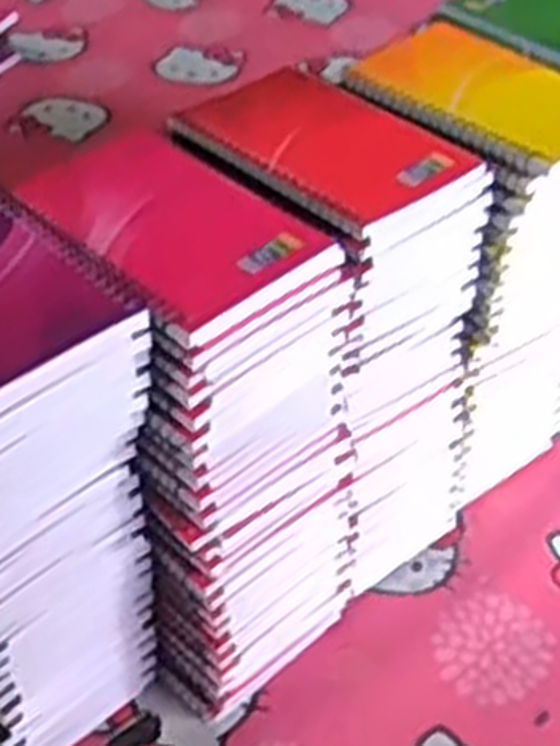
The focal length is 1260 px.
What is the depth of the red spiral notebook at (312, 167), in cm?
59.0
